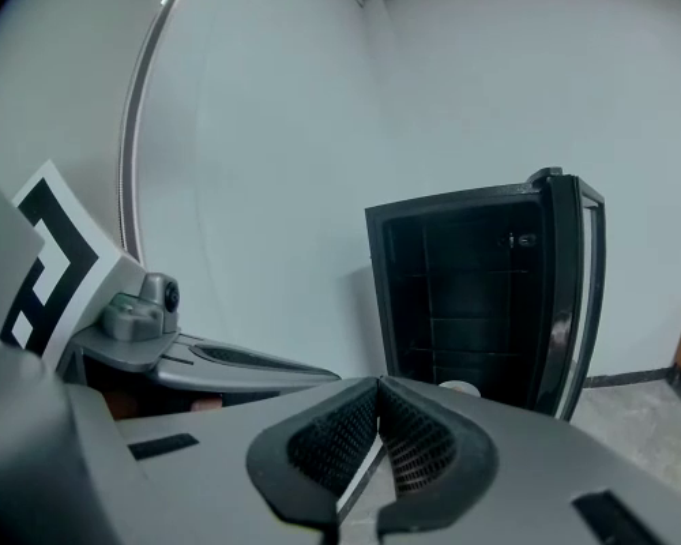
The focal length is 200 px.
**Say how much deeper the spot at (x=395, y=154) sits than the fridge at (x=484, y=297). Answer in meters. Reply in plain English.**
The spot at (x=395, y=154) is farther by 0.404 m.

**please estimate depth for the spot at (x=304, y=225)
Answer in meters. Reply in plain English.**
Estimated at 0.536 m.

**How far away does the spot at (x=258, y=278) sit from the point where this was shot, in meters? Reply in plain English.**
Depth: 0.434 m.

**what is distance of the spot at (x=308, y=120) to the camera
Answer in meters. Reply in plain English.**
Roughly 0.530 m.

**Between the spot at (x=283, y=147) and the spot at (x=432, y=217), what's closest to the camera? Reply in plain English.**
It's the spot at (x=432, y=217).

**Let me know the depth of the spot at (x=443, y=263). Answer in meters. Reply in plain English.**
0.643 m or so.

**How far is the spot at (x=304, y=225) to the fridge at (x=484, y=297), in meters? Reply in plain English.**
roughly 0.610 m

